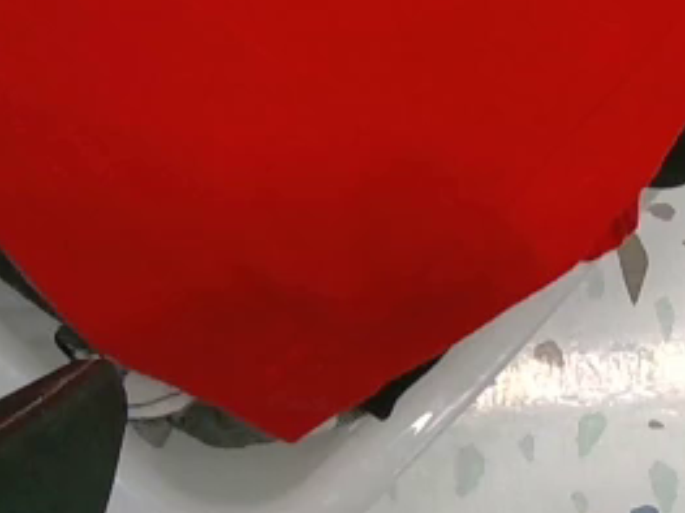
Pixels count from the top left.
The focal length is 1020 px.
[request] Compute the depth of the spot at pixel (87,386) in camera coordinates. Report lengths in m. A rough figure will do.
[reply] 0.14
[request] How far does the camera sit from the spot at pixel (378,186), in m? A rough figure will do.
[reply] 0.19
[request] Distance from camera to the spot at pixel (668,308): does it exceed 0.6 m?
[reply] no
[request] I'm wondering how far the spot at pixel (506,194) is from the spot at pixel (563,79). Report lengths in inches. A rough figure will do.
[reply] 1
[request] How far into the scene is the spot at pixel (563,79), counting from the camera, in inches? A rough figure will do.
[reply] 8
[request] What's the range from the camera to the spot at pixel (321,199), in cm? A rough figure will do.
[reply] 19
